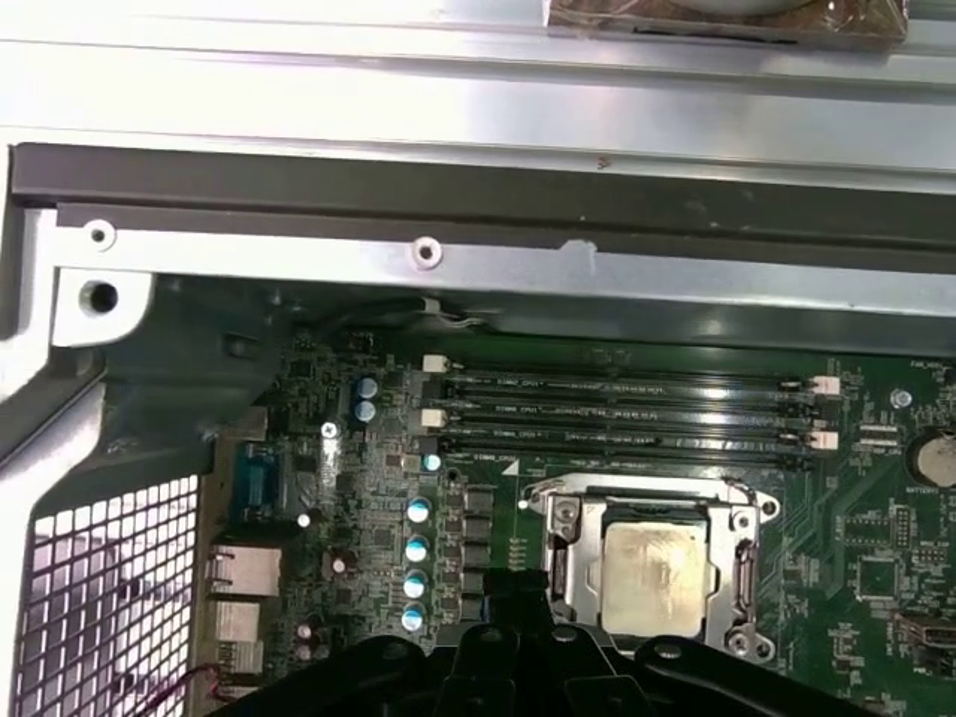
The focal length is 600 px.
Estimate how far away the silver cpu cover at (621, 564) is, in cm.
23.3
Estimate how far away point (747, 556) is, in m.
0.228
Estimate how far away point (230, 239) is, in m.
0.090
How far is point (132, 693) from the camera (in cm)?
16.4
